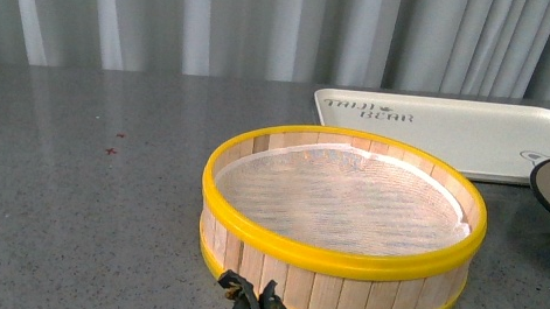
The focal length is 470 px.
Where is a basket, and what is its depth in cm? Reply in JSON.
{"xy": [346, 295], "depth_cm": 29.6}
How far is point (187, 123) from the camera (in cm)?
62.8
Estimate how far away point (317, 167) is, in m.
0.458
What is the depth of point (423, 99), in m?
0.749
